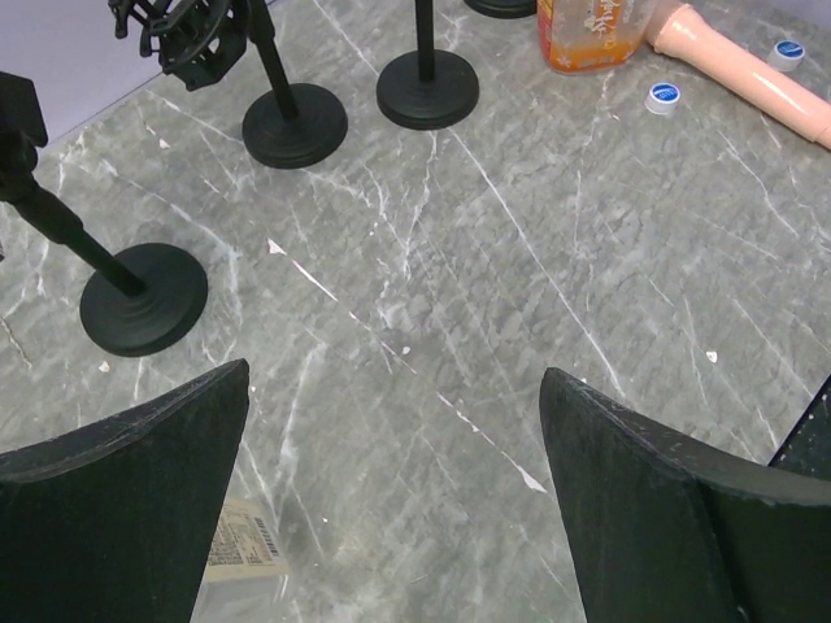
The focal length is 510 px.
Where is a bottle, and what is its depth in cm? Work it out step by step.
Location: (587, 35)
Edges: (539, 36), (643, 36)
Apparent size = 643 - 539 = 104 px
Physical size: about 10.4 cm
Depth = focal length * physical size / apparent size = 510 * 10.4 / 104 = 51.0 cm
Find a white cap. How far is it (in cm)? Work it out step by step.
Location: (665, 96)
Edges: (655, 113), (670, 83)
Apparent size = sqrt((670 - 655)^2 + (113 - 83)^2) = 34 px
Physical size: about 3.4 cm
Depth = focal length * physical size / apparent size = 510 * 3.4 / 34 = 51.0 cm
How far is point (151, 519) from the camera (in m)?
0.09
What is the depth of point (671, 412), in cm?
38.4
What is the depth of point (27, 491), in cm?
6.4
